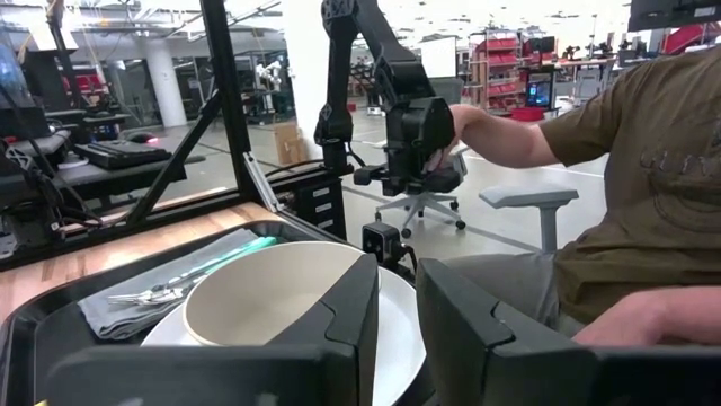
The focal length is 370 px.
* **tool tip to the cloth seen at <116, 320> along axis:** 22.4 cm
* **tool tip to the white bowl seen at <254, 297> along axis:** 23.2 cm
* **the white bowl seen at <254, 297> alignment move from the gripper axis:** 12.7 cm to the left, then 16.6 cm down
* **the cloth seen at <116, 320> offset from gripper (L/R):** 27.6 cm to the left
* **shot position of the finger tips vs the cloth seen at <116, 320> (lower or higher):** higher
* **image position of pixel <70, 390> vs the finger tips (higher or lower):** lower
